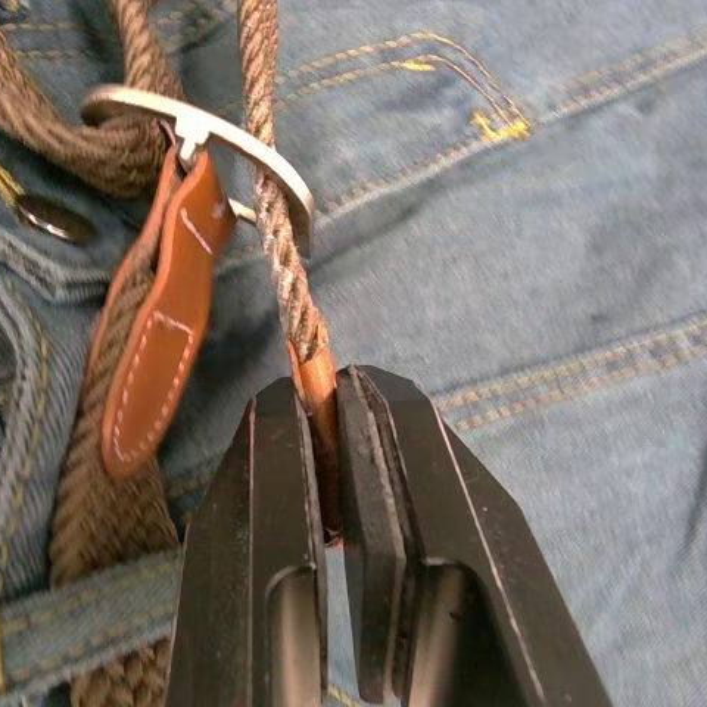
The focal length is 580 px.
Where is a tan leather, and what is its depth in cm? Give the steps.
Position in the image: (195, 217)
Endpoints: (120, 476), (208, 156)
Size in pixels = sqrt((208 - 120)^2 + (476 - 156)^2) = 332 px
Actual size: about 5.2 cm
Distance = focal length * actual size / size in pixels = 580 * 5.2 / 332 = 9.1 cm
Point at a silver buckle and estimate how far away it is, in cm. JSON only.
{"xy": [195, 125], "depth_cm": 9.4}
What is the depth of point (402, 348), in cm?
14.2
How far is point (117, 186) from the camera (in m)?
0.109
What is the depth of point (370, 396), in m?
0.082
